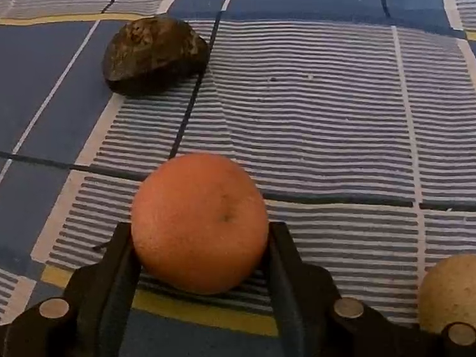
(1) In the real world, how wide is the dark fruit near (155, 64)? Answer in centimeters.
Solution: 4.7cm
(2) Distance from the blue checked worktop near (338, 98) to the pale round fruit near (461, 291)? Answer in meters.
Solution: 0.097m
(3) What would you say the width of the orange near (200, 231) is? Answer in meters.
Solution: 0.037m
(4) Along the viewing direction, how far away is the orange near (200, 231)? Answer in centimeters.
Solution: 9.7cm
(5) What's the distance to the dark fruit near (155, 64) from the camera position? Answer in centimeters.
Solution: 16.5cm
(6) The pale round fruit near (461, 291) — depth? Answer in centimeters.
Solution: 8.0cm
